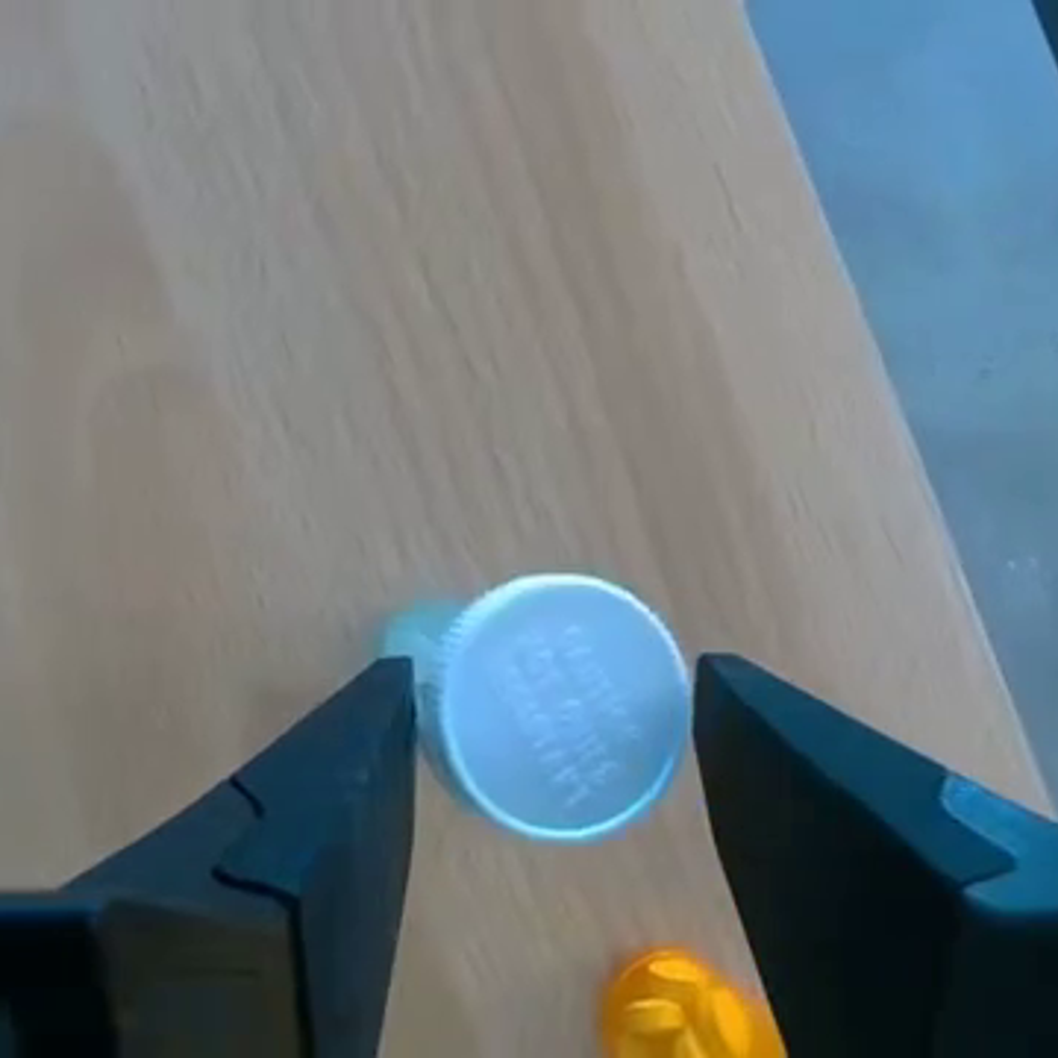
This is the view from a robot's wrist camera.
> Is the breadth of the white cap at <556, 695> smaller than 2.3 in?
yep
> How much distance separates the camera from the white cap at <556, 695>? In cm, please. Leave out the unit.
10.0
